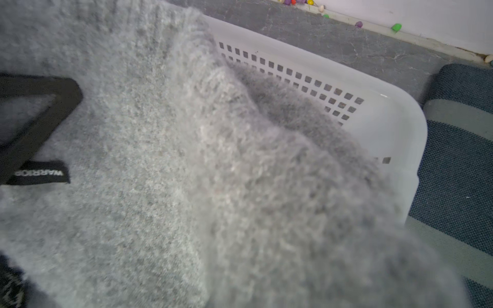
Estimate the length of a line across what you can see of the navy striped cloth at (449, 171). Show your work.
True size ≈ 23.2 cm
Endpoints: (449, 65), (449, 262)
Size in pixels = 262 - 65 = 197 px
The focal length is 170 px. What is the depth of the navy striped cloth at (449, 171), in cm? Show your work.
Distance = focal length × true size / size in pixels = 170 × 23.2 / 197 = 20.0 cm
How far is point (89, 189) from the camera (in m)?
0.13
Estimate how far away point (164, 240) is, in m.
0.13
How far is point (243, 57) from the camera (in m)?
0.19
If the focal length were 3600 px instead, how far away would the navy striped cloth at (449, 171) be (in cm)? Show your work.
Distance = focal length × true size / size in pixels = 3600 × 23.2 / 197 = 424.0 cm
